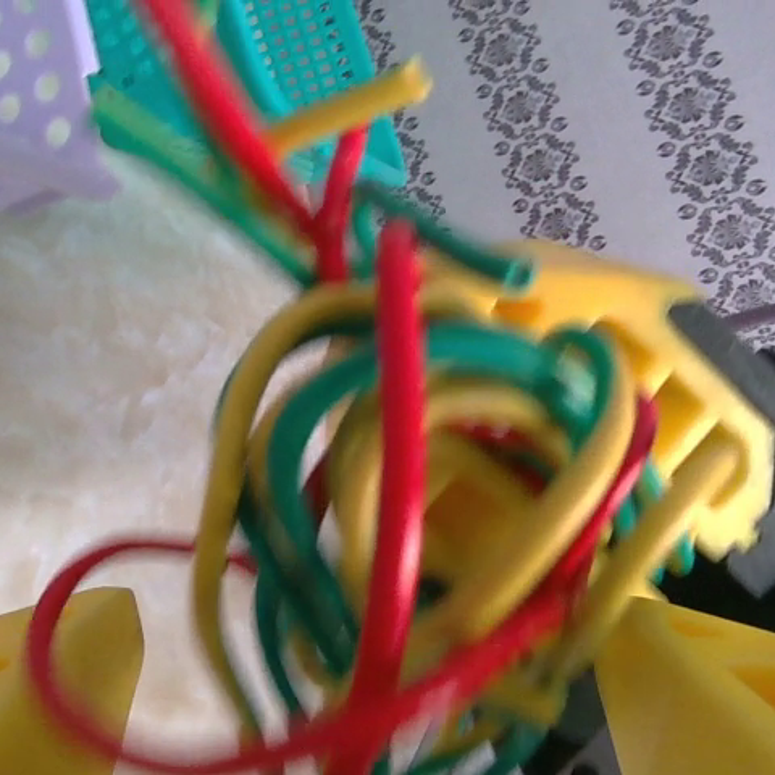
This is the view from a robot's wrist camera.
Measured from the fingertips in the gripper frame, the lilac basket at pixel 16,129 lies 10.7 cm left, 6.0 cm up and 13.7 cm forward.
